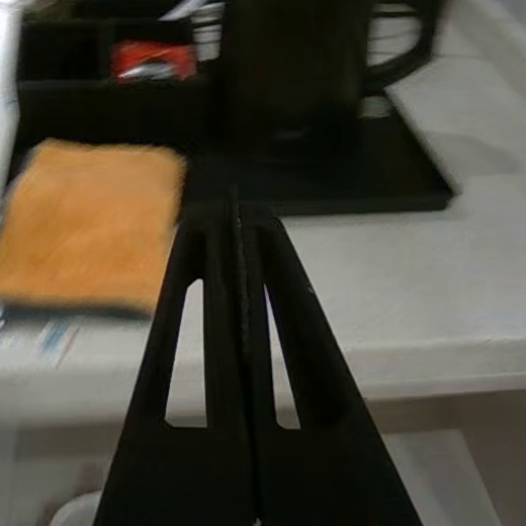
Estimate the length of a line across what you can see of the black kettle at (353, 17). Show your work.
Real size ≈ 17.1 cm
Endpoints: (223, 27), (440, 11)
Size in the image = sqrt((440 - 223)^2 + (27 - 11)^2) = 218 px
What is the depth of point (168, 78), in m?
0.541
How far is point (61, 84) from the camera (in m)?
0.528
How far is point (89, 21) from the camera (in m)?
0.575
